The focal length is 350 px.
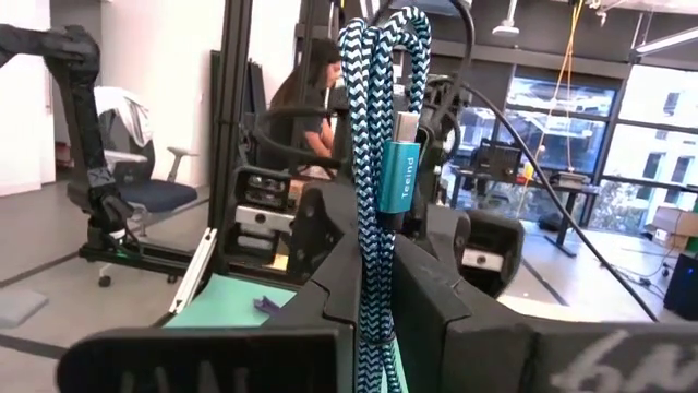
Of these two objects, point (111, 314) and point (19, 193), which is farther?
point (19, 193)

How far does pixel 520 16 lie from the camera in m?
3.554

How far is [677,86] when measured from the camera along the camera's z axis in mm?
3561

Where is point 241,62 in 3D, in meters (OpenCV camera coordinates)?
(-0.169, -0.204, 0.551)

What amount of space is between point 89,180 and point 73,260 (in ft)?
7.332

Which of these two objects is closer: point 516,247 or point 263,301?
point 516,247

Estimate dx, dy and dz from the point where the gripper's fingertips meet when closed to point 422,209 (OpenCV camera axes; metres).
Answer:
(0.030, -0.009, 0.078)

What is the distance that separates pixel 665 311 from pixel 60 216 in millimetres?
4934

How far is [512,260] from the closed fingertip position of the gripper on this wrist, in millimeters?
144

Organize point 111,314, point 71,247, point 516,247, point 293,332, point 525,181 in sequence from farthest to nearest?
1. point 525,181
2. point 71,247
3. point 111,314
4. point 516,247
5. point 293,332

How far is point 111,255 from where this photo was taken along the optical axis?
641 mm

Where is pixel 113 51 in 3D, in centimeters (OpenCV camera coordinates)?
(-240.5, -143.1, 352.6)

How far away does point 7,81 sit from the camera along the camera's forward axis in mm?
3139

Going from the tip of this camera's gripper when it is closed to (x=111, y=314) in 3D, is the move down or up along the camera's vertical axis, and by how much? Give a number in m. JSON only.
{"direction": "down", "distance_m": 0.631}

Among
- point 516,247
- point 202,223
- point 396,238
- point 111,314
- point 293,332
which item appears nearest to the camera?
point 293,332

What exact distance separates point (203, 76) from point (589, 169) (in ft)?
13.858

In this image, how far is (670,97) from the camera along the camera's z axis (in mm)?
3589

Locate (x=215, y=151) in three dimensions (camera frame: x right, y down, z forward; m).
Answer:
(-0.221, -0.067, 0.579)

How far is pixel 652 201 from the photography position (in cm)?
378.3

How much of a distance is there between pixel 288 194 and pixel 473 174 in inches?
140.62

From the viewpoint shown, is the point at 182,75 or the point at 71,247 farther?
the point at 182,75

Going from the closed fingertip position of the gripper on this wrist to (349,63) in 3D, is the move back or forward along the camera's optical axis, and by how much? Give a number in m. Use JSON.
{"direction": "back", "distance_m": 0.030}

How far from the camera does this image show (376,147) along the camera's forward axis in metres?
0.085

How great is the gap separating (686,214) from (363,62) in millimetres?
4680

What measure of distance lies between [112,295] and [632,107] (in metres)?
4.907

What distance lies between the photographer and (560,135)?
12.259 feet

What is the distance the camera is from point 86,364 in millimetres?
33
